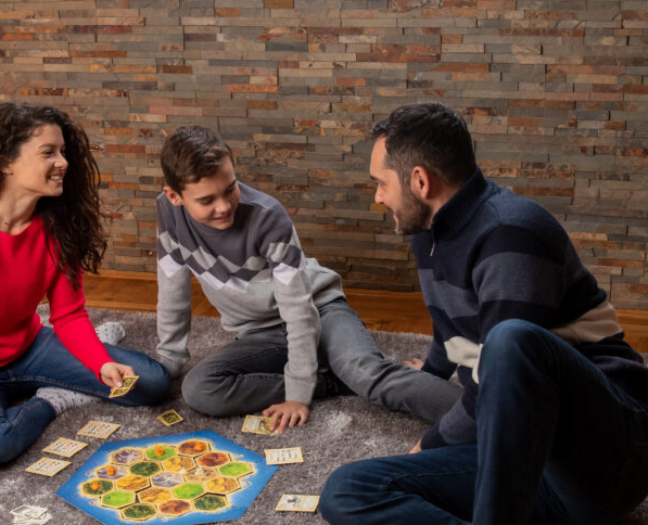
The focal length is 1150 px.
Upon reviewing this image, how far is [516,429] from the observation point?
202 centimetres

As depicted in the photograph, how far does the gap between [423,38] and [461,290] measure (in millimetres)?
1600

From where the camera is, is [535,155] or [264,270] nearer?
[264,270]

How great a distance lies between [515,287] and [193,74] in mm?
2128

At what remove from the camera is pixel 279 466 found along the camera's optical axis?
291 cm

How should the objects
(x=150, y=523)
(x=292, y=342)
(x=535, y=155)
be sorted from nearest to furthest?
(x=150, y=523) < (x=292, y=342) < (x=535, y=155)

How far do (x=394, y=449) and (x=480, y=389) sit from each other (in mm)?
980

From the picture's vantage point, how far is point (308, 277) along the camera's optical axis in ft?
11.2

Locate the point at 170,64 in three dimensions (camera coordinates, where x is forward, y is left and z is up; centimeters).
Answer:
(409, 55, 71)

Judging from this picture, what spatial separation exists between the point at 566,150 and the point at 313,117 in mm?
858

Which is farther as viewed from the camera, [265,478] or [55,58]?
[55,58]

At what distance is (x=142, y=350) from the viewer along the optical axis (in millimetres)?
3694

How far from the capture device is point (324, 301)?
342cm

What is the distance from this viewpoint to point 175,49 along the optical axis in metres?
4.06

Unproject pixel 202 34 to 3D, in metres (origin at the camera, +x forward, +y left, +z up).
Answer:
(4.01, 0.43, 0.80)

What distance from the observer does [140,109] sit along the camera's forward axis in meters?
4.18

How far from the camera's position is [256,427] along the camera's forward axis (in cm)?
311

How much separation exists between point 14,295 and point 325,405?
92 cm

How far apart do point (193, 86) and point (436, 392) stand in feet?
5.31

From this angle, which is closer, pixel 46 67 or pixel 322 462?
pixel 322 462

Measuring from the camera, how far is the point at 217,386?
3159 mm

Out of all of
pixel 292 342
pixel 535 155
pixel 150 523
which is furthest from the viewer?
pixel 535 155

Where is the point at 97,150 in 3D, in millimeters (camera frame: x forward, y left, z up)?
(4270, 848, 421)
